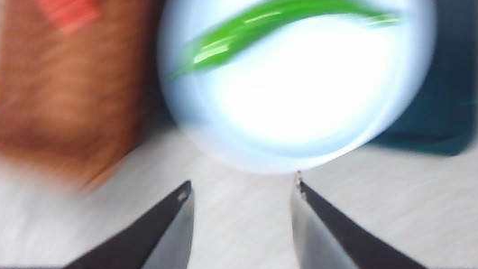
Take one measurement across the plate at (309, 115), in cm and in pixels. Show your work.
Actual size ≈ 24.0 cm
Edges: (158, 53), (434, 24)
Size in the image = √((434 − 158)² + (53 − 24)²) = 278 px
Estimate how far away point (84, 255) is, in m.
0.086
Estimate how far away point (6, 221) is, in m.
0.487
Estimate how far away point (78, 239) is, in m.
0.430
